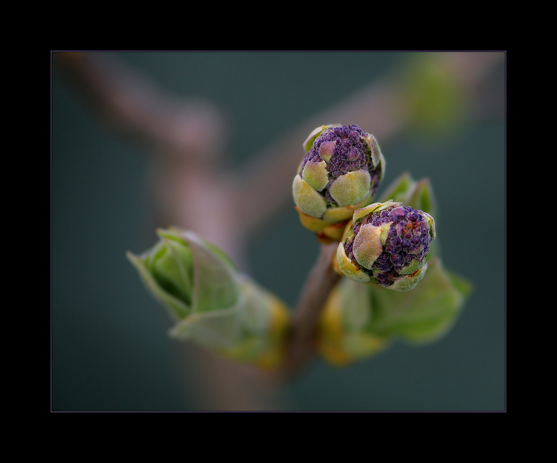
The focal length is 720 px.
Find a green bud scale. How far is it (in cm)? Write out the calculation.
Pixel: (213, 299)
Opposite edges: (151, 249), (281, 355)
Apparent size = √((281 − 151)² + (355 − 249)²) = 168 px
True size ≈ 2.0 cm
Depth = focal length × true size / apparent size = 720 × 2.0 / 168 = 8.6 cm
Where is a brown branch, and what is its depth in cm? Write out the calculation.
Pixel: (309, 312)
Opposite edges: (286, 379), (333, 242)
Apparent size = √((333 − 286)² + (379 − 242)²) = 145 px
True size ≈ 1.8 cm
Depth = focal length × true size / apparent size = 720 × 1.8 / 145 = 8.9 cm
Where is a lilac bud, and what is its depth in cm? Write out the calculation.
Pixel: (336, 177)
Opposite edges: (312, 230), (359, 127)
Apparent size = √((359 − 312)² + (230 − 127)²) = 113 px
True size ≈ 1.1 cm
Depth = focal length × true size / apparent size = 720 × 1.1 / 113 = 7.0 cm
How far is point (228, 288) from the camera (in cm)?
8.5
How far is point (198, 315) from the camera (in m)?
0.084
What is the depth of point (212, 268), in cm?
8.2
